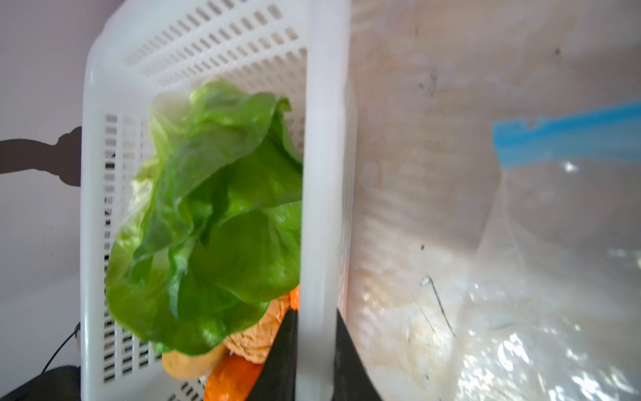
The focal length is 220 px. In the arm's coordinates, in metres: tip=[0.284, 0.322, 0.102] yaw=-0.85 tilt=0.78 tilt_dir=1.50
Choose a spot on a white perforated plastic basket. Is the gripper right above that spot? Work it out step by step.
White perforated plastic basket: pixel (165, 45)
Going straight down, the gripper lands at: (376, 268)
Offset right in the image ≈ -0.112 m
Offset up in the image ≈ 0.147 m
Image right, in the arm's axes = (cos(yaw), sin(yaw)) = (cos(-0.85), sin(-0.85)) = (0.660, -0.751)
Image up, in the arm's axes = (-sin(yaw), cos(yaw)) = (0.751, 0.660)
Move = offset right · image right + offset up · image up = -0.112 · (0.660, -0.751) + 0.147 · (0.751, 0.660) = (0.036, 0.181) m
Target = tip + move = (0.284, 0.322) + (0.036, 0.181) = (0.320, 0.503) m
Length of the move = √(0.036² + 0.181²) = 0.185 m
Lined up (within 0.02 m)? 0.185 ≥ 0.02, so no
